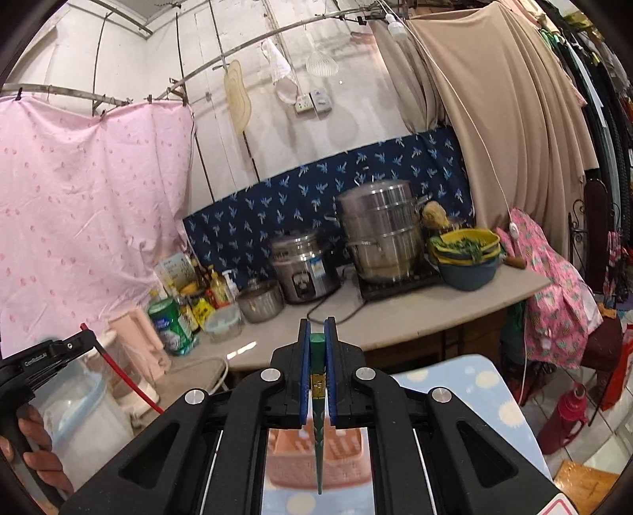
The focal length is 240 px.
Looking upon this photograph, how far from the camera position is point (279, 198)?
3.600 feet

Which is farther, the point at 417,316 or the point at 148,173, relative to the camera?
the point at 148,173

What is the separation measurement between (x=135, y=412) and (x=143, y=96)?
139.3 cm

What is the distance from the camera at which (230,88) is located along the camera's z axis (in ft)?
2.832

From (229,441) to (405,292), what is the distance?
826mm

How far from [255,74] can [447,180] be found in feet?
3.692

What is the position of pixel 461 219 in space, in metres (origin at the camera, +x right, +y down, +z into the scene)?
(0.618, -0.202, 0.916)

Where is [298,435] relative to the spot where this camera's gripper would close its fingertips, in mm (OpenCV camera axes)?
(-32, 232, 191)

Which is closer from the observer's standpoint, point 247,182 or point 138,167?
point 138,167

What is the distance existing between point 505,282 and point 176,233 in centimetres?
143.9

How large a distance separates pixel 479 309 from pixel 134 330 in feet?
3.350

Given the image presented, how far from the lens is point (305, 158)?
1.140 metres

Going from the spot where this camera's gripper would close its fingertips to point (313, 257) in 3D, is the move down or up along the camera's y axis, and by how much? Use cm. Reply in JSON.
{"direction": "up", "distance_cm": 6.7}

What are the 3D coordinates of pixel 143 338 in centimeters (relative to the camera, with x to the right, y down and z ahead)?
(-55.1, 22.7, 60.7)

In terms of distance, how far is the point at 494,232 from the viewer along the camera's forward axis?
0.878 metres

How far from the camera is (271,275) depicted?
4.185ft

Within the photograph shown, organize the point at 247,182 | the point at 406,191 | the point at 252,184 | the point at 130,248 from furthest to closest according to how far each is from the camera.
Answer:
the point at 247,182
the point at 252,184
the point at 130,248
the point at 406,191

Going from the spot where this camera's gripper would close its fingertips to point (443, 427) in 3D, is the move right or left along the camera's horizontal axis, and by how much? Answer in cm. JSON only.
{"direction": "right", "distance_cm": 3.0}

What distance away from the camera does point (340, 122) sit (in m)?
1.072

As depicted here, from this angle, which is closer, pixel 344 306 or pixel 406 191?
pixel 406 191

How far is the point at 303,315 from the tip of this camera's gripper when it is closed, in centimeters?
76.4

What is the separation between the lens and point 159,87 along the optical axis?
92.4cm

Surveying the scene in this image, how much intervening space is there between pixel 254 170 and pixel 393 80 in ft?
2.823

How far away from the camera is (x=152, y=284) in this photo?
3.034ft

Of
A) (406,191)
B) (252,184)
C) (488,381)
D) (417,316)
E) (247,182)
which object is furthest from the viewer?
(247,182)

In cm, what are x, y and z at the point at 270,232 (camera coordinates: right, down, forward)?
(-22.8, -16.3, 116.2)

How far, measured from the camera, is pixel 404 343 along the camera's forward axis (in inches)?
28.41
